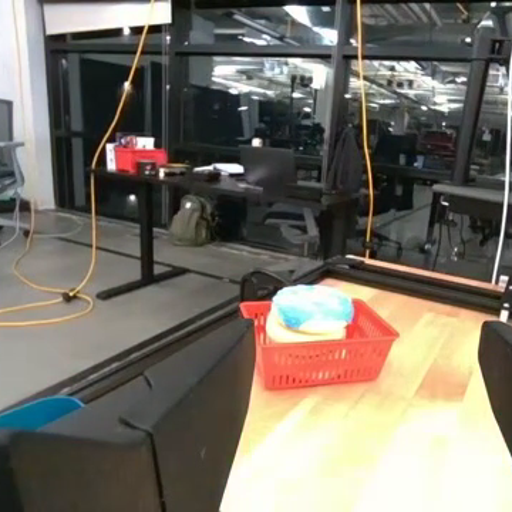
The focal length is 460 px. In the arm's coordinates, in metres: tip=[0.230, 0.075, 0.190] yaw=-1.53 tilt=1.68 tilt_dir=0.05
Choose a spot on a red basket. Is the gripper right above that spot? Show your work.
Red basket: pixel (296, 364)
Spot straight below the gripper: below the picture
Gap right in the picture ≈ -0.020 m
Gap up in the picture ≈ 0.320 m
Picture right, in the arm's axes = (cos(yaw), sin(yaw)) = (cos(-1.53), sin(-1.53)) = (0.041, -0.999)
Picture up, in the arm's axes = (-sin(yaw), cos(yaw)) = (0.999, 0.041)
Move = gap right * picture right + gap up * picture up = -0.020 * (0.041, -0.999) + 0.320 * (0.999, 0.041) = (0.319, 0.033) m
Target = tip + move = (0.230, 0.075) + (0.319, 0.033) = (0.549, 0.108) m
Distance to move = sqrt(0.319^2 + 0.033^2) = 0.321 m
Lined up (within 0.02 m)? 0.321 >= 0.02, so no
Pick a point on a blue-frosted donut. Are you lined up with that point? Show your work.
Blue-frosted donut: pixel (312, 306)
Spot straight below the gripper: below the picture
Gap right in the picture ≈ -0.010 m
Gap up in the picture ≈ 0.334 m
Picture right, in the arm's axes = (cos(yaw), sin(yaw)) = (cos(-1.53), sin(-1.53)) = (0.041, -0.999)
Picture up, in the arm's axes = (-sin(yaw), cos(yaw)) = (0.999, 0.041)
Move = gap right * picture right + gap up * picture up = -0.010 * (0.041, -0.999) + 0.334 * (0.999, 0.041) = (0.333, 0.024) m
Target = tip + move = (0.230, 0.075) + (0.333, 0.024) = (0.563, 0.099) m
Distance to move = sqrt(0.333^2 + 0.024^2) = 0.334 m
Lined up (within 0.02 m)? 0.334 >= 0.02, so no
